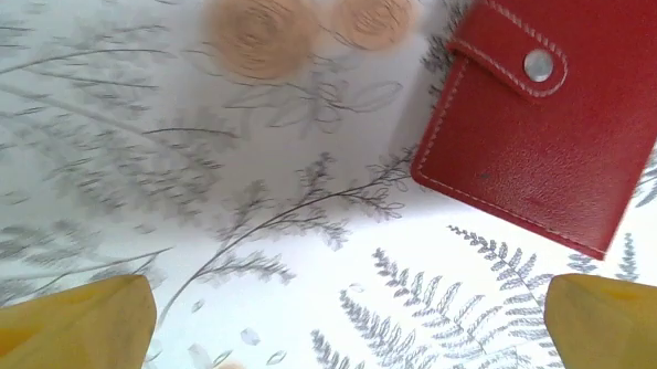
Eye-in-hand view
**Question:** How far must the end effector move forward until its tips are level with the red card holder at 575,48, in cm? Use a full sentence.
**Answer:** The gripper's remaining advance to be level with the red card holder at 575,48 is 7.5 cm.

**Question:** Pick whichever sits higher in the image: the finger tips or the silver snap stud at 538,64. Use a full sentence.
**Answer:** In the image, the silver snap stud at 538,64 appears higher than the finger tips.

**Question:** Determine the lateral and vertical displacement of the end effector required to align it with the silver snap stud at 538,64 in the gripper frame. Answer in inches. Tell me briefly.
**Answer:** Shift 2.3 in to the right and 1.2 in up.

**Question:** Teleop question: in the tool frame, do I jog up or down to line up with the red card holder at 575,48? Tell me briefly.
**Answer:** Move up.

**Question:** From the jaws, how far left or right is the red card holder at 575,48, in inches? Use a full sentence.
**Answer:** With respect to the gripper tips, the lateral displacement of the red card holder at 575,48 is 2.9 in to the right.

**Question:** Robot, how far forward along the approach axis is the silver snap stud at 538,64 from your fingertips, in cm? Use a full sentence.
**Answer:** The forward distance from the fingertips along the approach axis to the silver snap stud at 538,64 is 7.1 cm.

